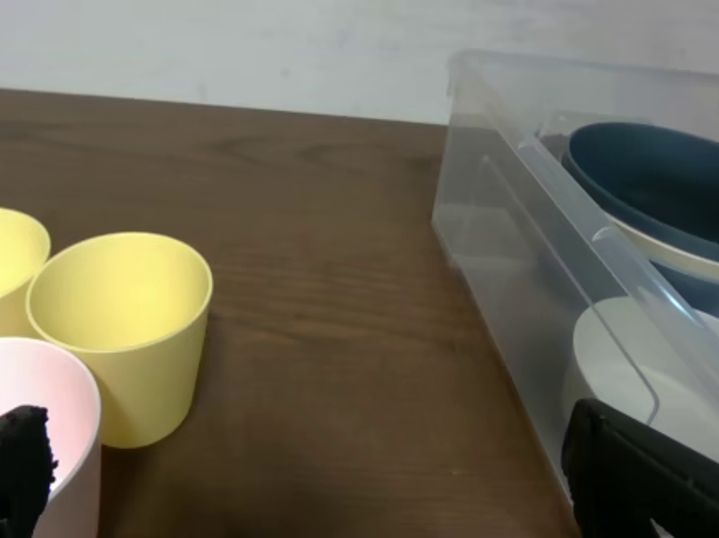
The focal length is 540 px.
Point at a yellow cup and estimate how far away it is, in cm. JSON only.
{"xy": [121, 290], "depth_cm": 27.4}
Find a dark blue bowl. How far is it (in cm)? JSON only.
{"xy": [685, 187], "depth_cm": 40.6}
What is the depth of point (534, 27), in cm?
56.1
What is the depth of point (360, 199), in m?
0.47
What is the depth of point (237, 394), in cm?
29.5
